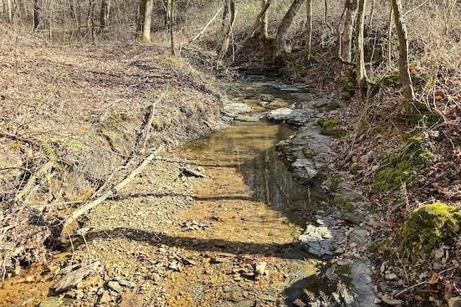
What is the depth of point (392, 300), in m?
3.62
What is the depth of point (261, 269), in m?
4.45
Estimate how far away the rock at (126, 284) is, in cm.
426.6
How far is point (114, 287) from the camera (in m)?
4.20
